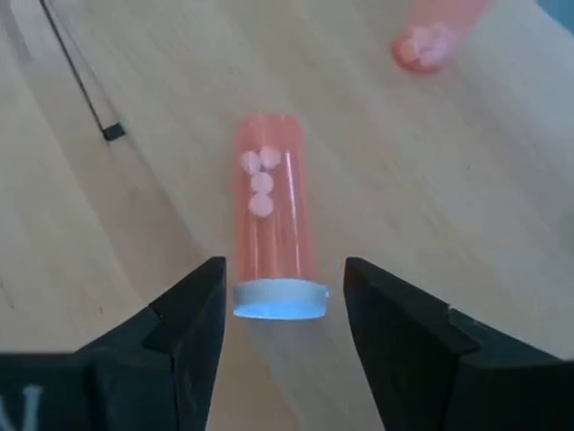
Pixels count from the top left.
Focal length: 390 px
Distance between the medicine bottle at [272, 216] and the shelf board at [12, 180] please
A: 657 millimetres
B: 399 millimetres
C: 242 millimetres
C
Is the medicine bottle at [272, 216] or is the shelf board at [12, 180] the farther one from the camera?
A: the shelf board
B: the medicine bottle
A
Estimate the distance from the camera to the point at [14, 123].
A: 278 millimetres
B: 518 millimetres
A
How far is the point at [41, 96] to the point at [93, 291]?
A: 749 millimetres
B: 80 millimetres
C: 355 millimetres
D: 168 millimetres
D
If I drew a straight line from the point at [232, 89] to the point at [252, 229], how long would it be?
A: 60 millimetres
B: 115 millimetres
A
Tell me how far into the scene the point at [93, 291] sits, measured from the camera.
A: 167 millimetres
B: 247 millimetres
B
So how far away from us is the point at [150, 147] in this picture?
A: 136 millimetres
B: 65 millimetres
C: 31 millimetres
A
Between the point at [14, 123] and the point at [559, 125], what's the distance?
A: 481 millimetres
B: 342 millimetres
B
